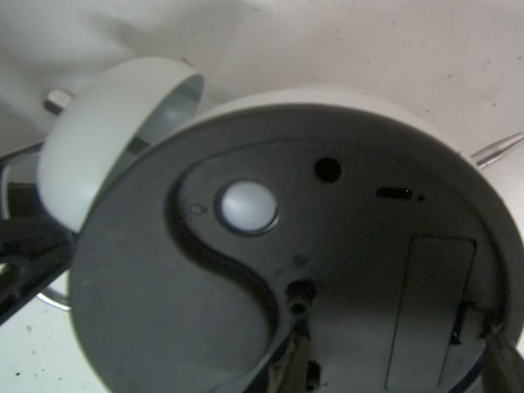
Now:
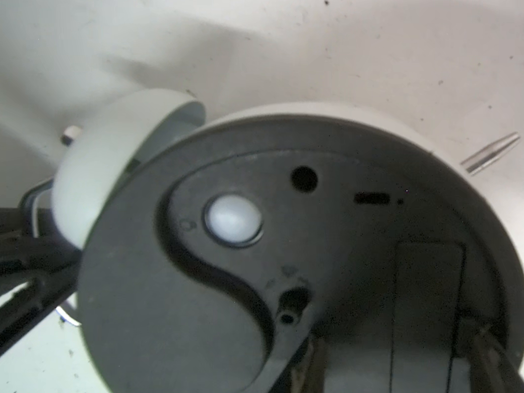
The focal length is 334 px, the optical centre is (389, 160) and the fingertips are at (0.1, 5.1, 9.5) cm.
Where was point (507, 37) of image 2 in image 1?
[517, 37]
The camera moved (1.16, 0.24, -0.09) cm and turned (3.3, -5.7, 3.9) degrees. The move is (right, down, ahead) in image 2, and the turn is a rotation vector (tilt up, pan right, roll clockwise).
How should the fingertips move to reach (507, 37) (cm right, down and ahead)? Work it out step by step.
Match in image 1: (517, 37)
Lens distortion: small
With the camera's turn undone = (517, 37) rotated by (-3.3, 5.7, -3.9) degrees = (545, 44)
Shift in x = 545 - 507 = 38 px
Pixels from centre = 545 - 389 = 156 px
Depth = (focal length × move right - pixels from centre × move ahead) / shift = (334 × 1.16 - 156 × (-0.09)) / 38 = (387.44 - (-14.04)) / 38 = 401.48 / 38 = 10.6 cm
Right of the camera ≈ 3.7 cm
Down from the camera ≈ -3.6 cm
Offset = (right, down, depth) - fingertips = (3.7, -3.6, 10.6) - (0.1, 5.1, 9.5) = (3.6, -8.7, 1.1) cm
Between the fingers? no
